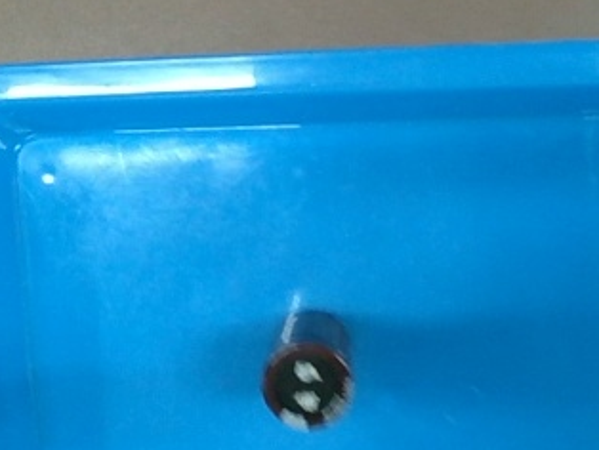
Estimate how far from the lens pixel (x=309, y=40) is. Use m. Answer: Looks like 0.28 metres.
Give me the range from the camera to pixel (x=239, y=147). Use m. Answer: It's about 0.28 metres away.
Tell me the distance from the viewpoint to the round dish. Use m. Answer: I don't see the round dish anywhere in the frame.
